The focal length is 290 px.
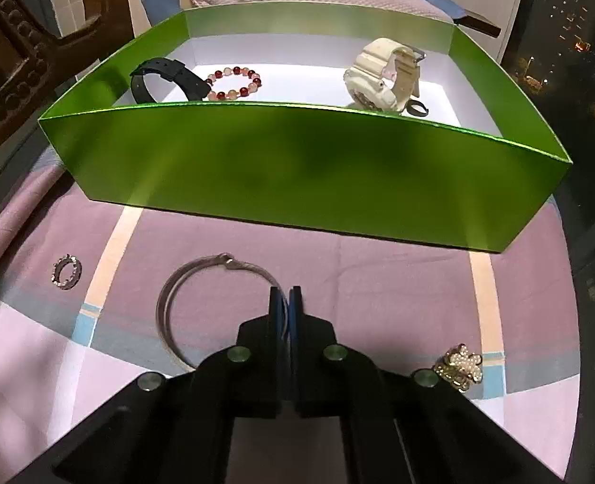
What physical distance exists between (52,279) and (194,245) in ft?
0.321

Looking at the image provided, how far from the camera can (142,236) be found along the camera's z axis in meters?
0.150

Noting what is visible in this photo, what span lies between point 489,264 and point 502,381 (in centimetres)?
6.6

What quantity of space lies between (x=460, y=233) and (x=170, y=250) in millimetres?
153

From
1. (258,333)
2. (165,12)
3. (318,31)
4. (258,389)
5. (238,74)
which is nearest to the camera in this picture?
(258,389)

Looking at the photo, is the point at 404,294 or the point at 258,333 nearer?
the point at 258,333

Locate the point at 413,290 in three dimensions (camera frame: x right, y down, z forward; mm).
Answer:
(57, 24, 135)

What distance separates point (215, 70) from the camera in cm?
25.3

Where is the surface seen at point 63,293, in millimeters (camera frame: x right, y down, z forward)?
(-134, 33, 127)

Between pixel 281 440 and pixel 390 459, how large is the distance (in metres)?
0.069

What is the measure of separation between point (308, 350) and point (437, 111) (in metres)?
0.226

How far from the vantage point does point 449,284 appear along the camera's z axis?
13.6 centimetres

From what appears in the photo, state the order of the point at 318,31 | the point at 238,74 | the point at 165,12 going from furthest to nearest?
the point at 165,12
the point at 238,74
the point at 318,31

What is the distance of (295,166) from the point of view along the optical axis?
0.116m

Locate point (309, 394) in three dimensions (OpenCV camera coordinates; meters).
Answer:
(0.004, 0.041, 0.071)

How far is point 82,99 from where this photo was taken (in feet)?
0.440

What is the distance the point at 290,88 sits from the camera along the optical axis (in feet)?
0.757

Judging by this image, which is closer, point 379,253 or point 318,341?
point 318,341

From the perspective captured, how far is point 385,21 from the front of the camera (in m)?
0.203

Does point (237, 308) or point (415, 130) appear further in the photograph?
point (237, 308)

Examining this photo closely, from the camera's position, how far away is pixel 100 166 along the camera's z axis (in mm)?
133

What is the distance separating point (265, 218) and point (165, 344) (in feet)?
0.264

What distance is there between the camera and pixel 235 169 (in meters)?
0.122
